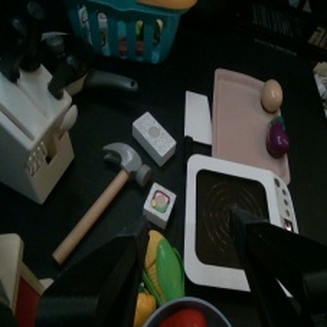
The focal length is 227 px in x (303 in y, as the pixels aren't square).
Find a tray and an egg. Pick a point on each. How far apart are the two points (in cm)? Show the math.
Tray: pixel (230, 101), depth ~ 46.8 cm
Egg: pixel (271, 96), depth ~ 45.8 cm
Gap in the image plane ~ 8.1 cm
Depth gap = 46.8 - 45.8 = 1.0 cm
Total distance = sqrt(gap in the image plane**2 + depth gap**2) = sqrt(8.1**2 + 1.0**2) = 8.2 cm
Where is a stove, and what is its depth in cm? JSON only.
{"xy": [238, 202], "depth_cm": 33.4}
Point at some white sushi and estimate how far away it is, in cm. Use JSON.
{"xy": [154, 137], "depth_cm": 36.4}
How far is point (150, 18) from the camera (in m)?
0.38
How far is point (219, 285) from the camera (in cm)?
27.6
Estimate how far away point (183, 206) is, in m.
0.35
